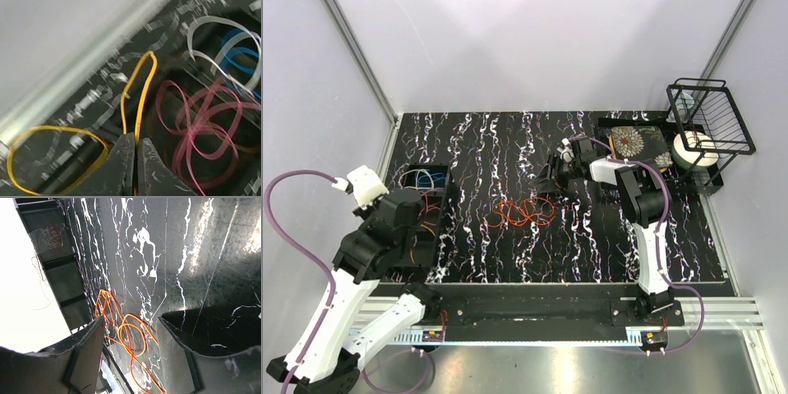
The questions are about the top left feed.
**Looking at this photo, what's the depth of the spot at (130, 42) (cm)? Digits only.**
50.6

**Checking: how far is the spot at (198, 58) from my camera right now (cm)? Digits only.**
40.9

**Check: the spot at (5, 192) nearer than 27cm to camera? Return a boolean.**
false

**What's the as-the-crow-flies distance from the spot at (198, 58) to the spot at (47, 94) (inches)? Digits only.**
8.8

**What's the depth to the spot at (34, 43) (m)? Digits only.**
0.455

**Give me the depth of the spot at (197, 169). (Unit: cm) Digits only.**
42.2

